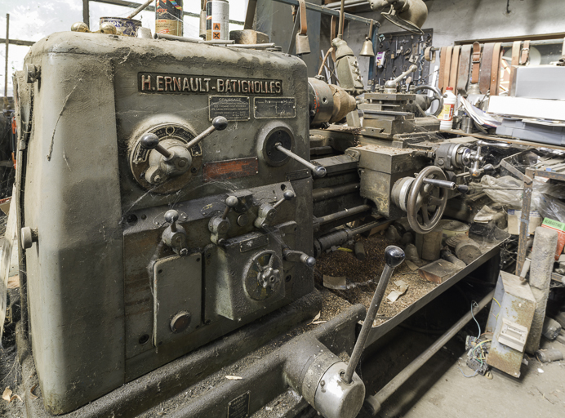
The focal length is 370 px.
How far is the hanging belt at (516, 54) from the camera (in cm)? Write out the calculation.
Opposite edges: (517, 41), (514, 65)
True size ~ 29.2 cm
Apparent size = sqrt((517 - 514)**2 + (65 - 41)**2) = 24 px
Depth = focal length * true size / apparent size = 370 * 29.2 / 24 = 450.2 cm
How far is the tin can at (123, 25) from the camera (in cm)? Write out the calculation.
Opposite edges: (100, 17), (141, 26)
True size ~ 12.0 cm
Apparent size = sqrt((141 - 100)**2 + (26 - 17)**2) = 42 px
Depth = focal length * true size / apparent size = 370 * 12.0 / 42 = 105.7 cm
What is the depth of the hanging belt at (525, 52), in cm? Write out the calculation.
Opposite edges: (527, 40), (523, 65)
True size ~ 29.9 cm
Apparent size = sqrt((527 - 523)**2 + (65 - 40)**2) = 25 px
Depth = focal length * true size / apparent size = 370 * 29.9 / 25 = 442.5 cm
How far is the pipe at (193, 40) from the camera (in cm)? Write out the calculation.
Opposite edges: (153, 35), (234, 43)
True size ~ 23.5 cm
Apparent size = sqrt((234 - 153)**2 + (43 - 35)**2) = 81 px
Depth = focal length * true size / apparent size = 370 * 23.5 / 81 = 107.3 cm
